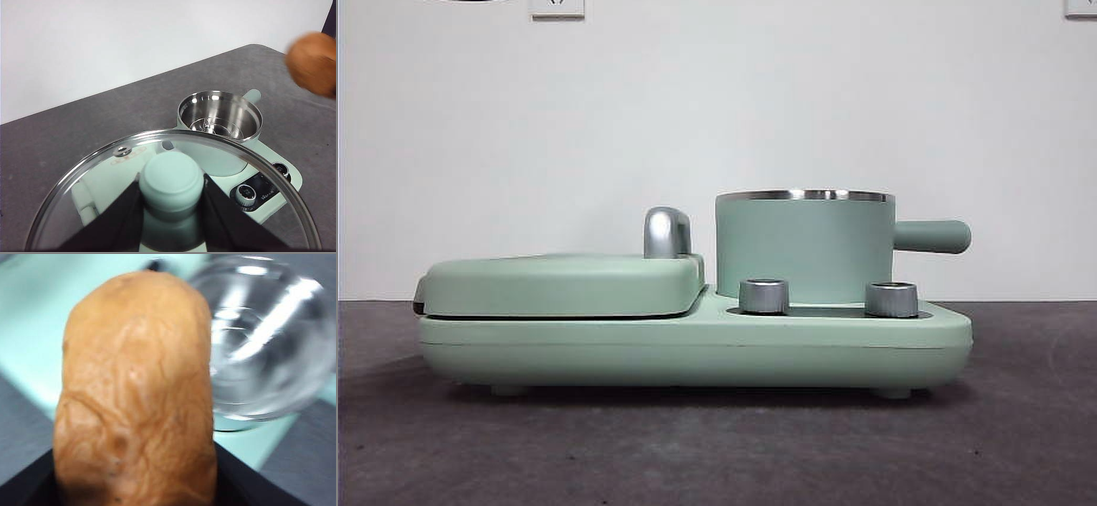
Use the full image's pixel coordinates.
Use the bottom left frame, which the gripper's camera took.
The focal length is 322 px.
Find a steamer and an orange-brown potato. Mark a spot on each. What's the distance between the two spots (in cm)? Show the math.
Steamer: pixel (265, 341), depth ≈ 34.0 cm
Orange-brown potato: pixel (137, 413), depth ≈ 7.9 cm
Difference across the image ≈ 14.2 cm
Depth difference = 34.0 − 7.9 = 26.1 cm
Straight-line distance = √(difference across the image² + depth difference²) = √(14.2² + 26.1²) = 29.7 cm
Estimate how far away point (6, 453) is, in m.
0.39
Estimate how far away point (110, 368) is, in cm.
8.2
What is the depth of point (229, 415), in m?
0.26
